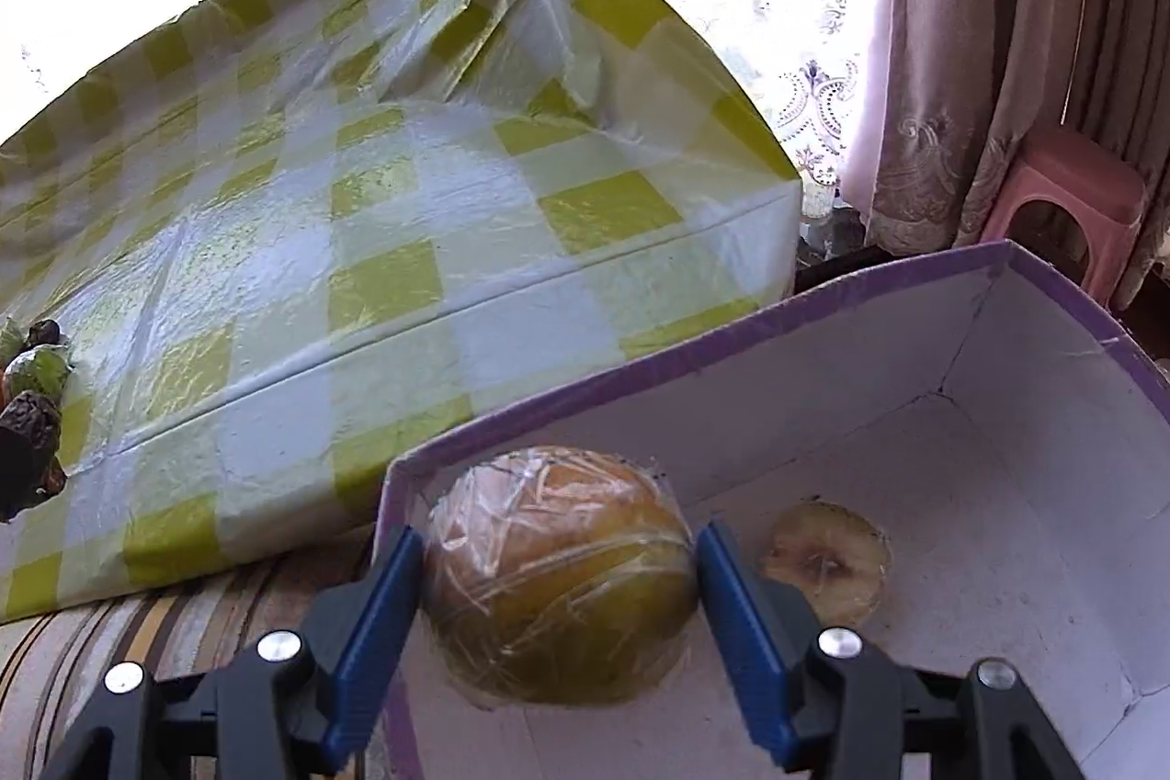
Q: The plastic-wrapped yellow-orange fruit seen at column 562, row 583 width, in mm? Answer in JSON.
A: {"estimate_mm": 52}
